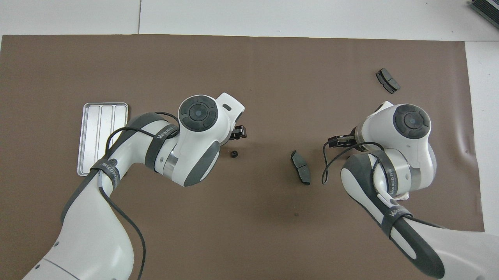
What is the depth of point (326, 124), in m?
0.89
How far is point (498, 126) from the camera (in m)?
0.89
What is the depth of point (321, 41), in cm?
93.1
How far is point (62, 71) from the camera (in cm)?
90.8
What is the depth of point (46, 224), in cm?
83.0
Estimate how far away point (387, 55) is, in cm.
92.5
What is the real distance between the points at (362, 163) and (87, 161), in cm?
81.5
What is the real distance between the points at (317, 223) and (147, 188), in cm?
55.4
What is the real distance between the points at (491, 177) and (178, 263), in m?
1.04
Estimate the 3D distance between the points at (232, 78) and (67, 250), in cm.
68.2
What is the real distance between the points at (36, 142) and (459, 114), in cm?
140.2
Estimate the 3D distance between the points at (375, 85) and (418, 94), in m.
0.15
